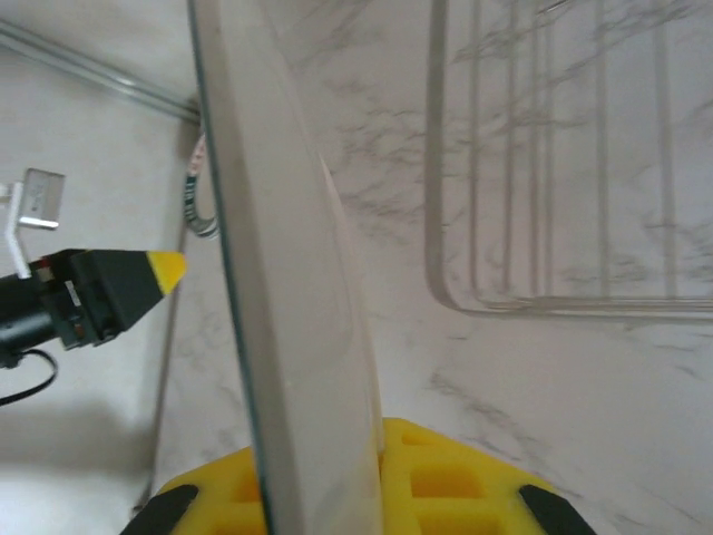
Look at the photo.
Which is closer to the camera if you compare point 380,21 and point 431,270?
Point 431,270.
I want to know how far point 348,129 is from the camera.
47.2 centimetres.
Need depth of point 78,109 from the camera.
72.5 centimetres.
